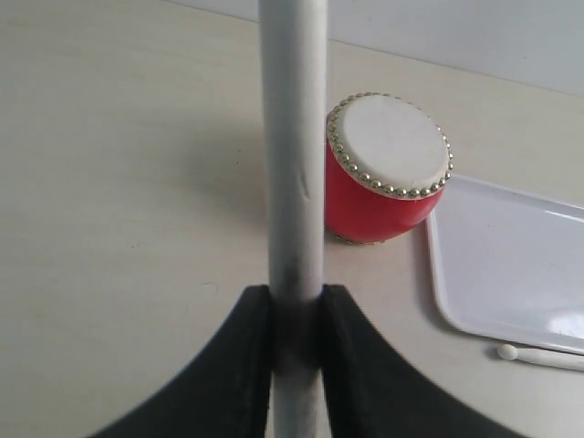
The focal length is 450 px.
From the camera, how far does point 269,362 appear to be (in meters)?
0.107

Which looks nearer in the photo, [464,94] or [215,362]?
[215,362]

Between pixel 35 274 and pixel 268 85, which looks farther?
pixel 35 274

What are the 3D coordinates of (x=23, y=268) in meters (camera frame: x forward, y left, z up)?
(0.367, 0.216, -0.057)

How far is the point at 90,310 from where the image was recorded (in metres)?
0.363

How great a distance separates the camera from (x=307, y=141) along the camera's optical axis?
0.091m

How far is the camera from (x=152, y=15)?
1.869 ft

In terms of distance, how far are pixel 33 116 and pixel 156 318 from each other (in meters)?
0.239

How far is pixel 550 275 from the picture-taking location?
1.658 feet

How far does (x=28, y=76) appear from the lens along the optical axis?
0.469 m

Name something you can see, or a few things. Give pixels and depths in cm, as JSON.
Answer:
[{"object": "tray", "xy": [511, 268], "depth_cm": 49.6}, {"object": "drum", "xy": [388, 169], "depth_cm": 38.1}]

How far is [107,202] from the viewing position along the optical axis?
1.367 ft

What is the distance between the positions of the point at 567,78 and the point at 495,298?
418 mm

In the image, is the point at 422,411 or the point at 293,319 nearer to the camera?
the point at 422,411

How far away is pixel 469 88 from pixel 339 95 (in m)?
0.215

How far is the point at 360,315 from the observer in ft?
0.320

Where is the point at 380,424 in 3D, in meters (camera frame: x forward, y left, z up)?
(0.061, -0.012, -0.030)

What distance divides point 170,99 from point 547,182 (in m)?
0.485
